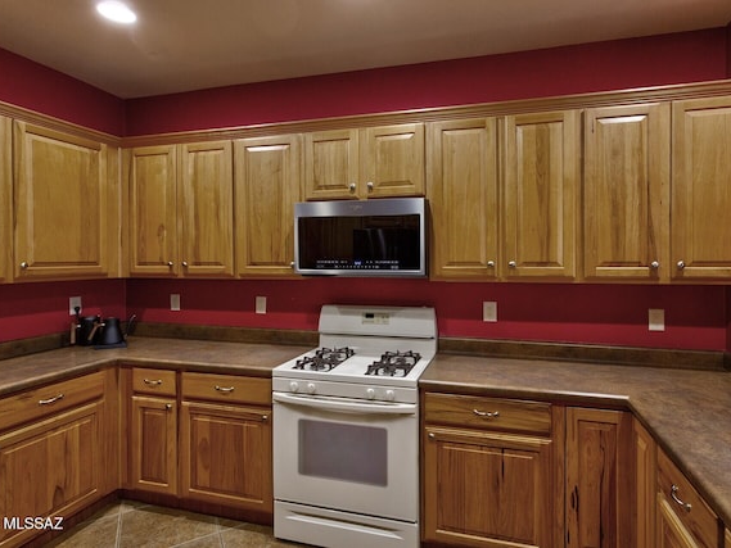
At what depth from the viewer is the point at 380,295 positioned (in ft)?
9.50

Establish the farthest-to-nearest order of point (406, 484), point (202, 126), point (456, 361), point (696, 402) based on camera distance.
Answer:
point (202, 126)
point (456, 361)
point (406, 484)
point (696, 402)

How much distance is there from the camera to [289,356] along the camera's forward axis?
8.93ft

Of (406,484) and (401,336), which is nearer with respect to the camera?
(406,484)

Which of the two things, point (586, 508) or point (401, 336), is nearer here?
point (586, 508)

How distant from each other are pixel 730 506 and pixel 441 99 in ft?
7.77

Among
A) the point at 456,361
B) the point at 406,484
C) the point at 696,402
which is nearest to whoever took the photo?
the point at 696,402

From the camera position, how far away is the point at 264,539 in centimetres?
241

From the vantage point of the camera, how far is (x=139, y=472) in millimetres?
2656

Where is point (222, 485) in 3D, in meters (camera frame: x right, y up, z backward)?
(-0.78, -1.15, -2.49)

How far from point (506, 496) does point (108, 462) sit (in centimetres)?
218

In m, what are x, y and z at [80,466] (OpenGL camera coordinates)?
(-1.52, -1.03, -2.44)

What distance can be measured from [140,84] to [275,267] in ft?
5.42

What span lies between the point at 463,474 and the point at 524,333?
3.03 ft

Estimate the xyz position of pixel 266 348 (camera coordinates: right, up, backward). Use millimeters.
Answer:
(-638, -480, -2948)

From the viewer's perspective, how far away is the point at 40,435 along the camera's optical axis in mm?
2225

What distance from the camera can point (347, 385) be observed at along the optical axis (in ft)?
7.32

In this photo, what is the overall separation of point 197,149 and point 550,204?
2.11m

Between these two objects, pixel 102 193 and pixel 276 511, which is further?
pixel 102 193

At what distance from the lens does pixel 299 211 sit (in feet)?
8.62

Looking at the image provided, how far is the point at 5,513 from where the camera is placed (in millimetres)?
2063

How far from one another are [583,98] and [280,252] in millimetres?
1810

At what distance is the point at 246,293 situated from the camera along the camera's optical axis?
318cm
